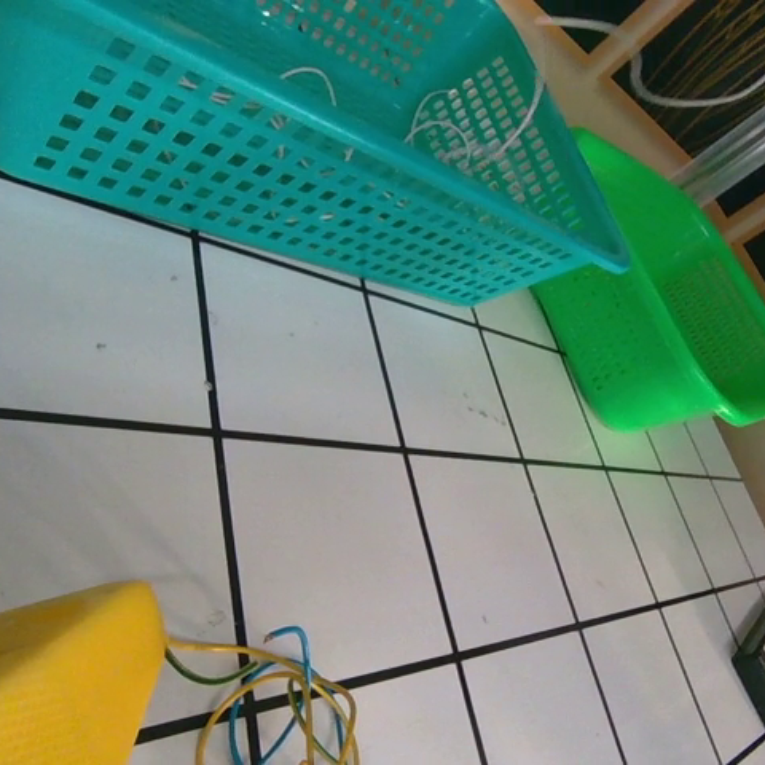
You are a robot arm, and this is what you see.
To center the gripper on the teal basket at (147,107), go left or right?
Pretty sure it's left.
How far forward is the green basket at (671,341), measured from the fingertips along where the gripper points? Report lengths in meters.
Estimated 0.314 m.
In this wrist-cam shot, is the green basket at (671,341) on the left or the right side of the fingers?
Right, as far as I can tell.
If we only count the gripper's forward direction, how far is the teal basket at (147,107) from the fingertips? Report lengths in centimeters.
15.5 cm more.
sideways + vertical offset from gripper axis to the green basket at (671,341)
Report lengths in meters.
Move 0.135 m right and 0.085 m down.
